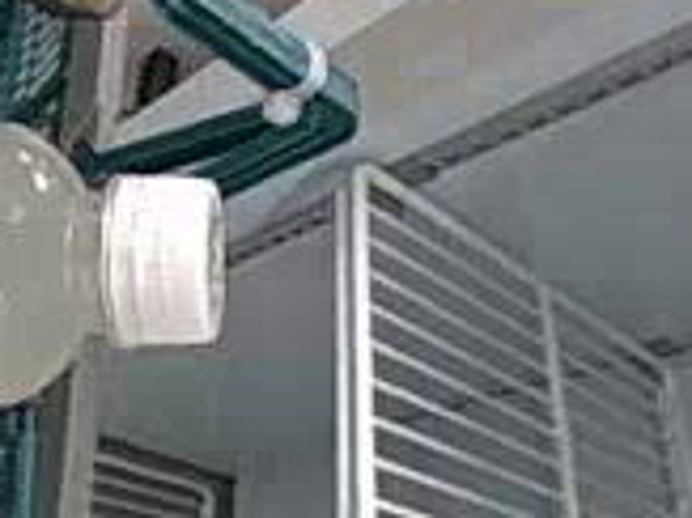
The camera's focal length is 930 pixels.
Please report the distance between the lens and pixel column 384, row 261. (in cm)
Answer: 48 cm
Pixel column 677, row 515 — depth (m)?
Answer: 0.62 m
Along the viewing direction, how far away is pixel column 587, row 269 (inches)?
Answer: 22 in
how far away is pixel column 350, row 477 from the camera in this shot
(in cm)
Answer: 36 cm
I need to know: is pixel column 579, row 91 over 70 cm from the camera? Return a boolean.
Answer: false
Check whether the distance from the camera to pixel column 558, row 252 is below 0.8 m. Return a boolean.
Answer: true
